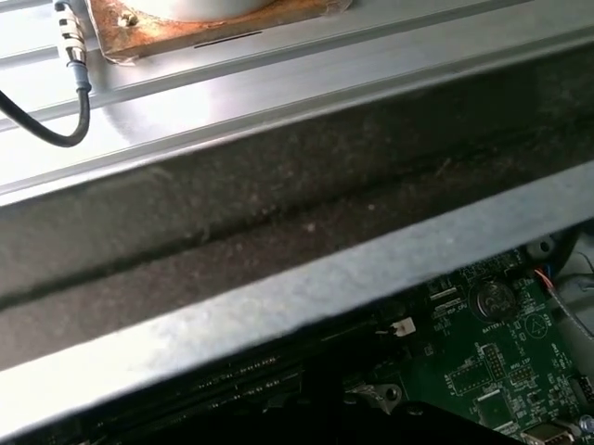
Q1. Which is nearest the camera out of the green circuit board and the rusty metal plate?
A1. The green circuit board.

